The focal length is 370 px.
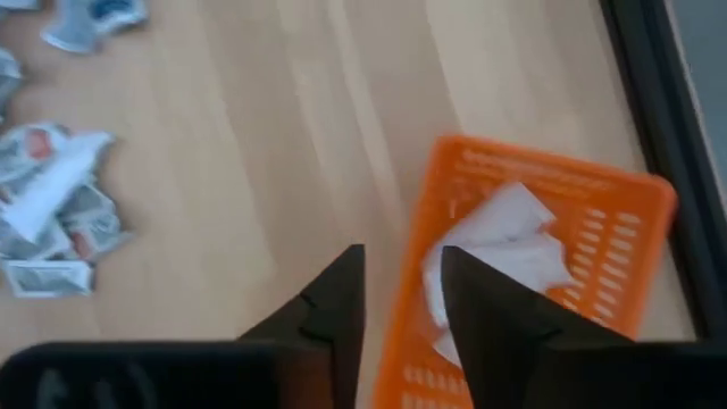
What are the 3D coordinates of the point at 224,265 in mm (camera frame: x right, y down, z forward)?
(-96, 42, 255)

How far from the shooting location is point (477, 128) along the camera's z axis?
0.23 metres

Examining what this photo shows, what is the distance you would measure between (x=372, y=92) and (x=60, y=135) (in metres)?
0.22

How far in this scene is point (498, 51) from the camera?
0.749 ft

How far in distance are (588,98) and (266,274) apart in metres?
0.23

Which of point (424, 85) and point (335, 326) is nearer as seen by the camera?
point (335, 326)

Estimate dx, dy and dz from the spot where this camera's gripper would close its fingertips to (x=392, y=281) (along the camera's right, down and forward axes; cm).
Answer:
(0.9, 3.1, 13.4)

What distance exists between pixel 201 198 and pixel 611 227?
0.25 m

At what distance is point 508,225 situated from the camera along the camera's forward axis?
221mm

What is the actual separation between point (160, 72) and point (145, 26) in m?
0.03

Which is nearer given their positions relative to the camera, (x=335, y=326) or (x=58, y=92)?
(x=335, y=326)

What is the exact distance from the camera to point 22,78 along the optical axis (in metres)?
0.25

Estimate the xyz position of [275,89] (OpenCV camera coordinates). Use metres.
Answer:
(-0.057, -0.076, 0.241)

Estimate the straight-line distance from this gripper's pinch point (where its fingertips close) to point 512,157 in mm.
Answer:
105

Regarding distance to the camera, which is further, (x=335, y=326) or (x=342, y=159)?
(x=342, y=159)

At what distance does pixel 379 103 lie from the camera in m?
0.24

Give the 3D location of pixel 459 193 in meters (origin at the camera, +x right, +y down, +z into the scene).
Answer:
(0.060, -0.007, 0.231)

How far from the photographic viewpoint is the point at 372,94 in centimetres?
23.6

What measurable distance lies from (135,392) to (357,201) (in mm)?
206

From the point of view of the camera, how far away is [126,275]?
26.2 centimetres

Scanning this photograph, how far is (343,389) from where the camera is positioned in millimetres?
71

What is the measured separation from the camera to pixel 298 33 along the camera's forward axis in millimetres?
238

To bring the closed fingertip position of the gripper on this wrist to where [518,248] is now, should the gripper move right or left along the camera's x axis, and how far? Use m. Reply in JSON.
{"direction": "right", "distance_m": 0.082}

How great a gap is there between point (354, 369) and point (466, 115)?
0.19 m

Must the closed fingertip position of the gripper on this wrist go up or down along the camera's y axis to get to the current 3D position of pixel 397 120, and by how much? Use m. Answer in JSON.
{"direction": "up", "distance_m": 0.072}
